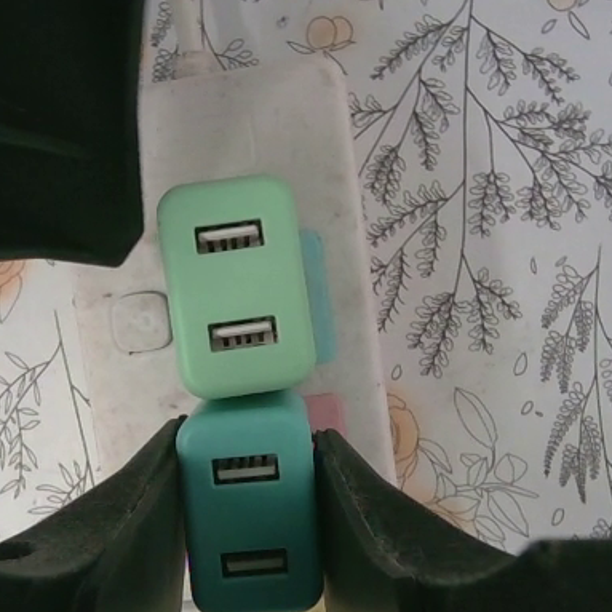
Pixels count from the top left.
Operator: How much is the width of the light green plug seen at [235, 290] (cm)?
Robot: 2.6 centimetres
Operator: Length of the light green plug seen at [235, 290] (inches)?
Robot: 1.5 inches
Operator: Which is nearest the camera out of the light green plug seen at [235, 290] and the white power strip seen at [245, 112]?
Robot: the light green plug
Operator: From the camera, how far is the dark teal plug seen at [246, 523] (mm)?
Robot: 119 millimetres
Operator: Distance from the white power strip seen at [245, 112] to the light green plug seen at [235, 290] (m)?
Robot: 0.066 metres
